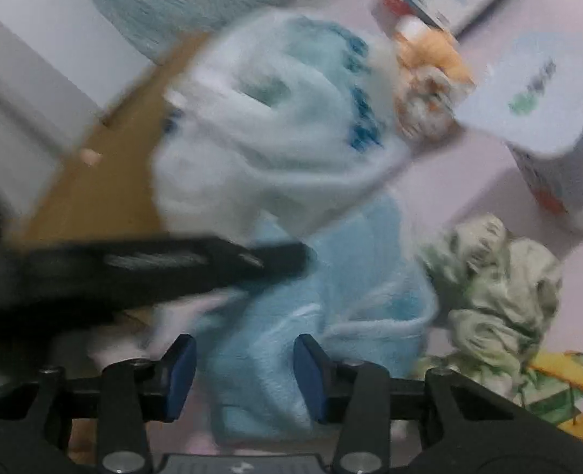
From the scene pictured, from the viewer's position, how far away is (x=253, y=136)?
24.5 centimetres

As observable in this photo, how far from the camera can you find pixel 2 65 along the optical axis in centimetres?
145.1

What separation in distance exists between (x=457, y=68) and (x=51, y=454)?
26.1 cm

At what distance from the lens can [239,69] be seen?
10.79 inches

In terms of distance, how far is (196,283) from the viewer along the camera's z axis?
6.29 inches

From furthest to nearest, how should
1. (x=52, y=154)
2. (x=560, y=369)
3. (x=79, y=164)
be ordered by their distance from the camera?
(x=52, y=154) > (x=79, y=164) > (x=560, y=369)

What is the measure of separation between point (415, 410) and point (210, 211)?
22.2 centimetres

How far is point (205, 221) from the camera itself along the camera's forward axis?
0.289 meters

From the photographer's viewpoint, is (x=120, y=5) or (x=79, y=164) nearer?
(x=79, y=164)

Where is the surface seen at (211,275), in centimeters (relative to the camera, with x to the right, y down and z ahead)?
(-3.2, 1.6, 16.3)

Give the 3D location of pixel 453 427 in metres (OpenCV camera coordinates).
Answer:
(0.031, 0.035, 0.066)

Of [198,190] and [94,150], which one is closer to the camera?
[198,190]

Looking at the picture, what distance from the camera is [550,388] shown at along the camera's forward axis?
0.115 m

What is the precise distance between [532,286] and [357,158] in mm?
143

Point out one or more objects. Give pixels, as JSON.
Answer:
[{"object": "green crumpled cloth", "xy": [501, 292]}, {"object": "blurred black bar", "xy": [156, 265]}, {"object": "hanging blue towel", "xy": [322, 298]}]

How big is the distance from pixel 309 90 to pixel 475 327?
163 mm

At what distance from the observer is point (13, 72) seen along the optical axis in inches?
58.58

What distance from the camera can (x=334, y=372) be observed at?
9.8 centimetres
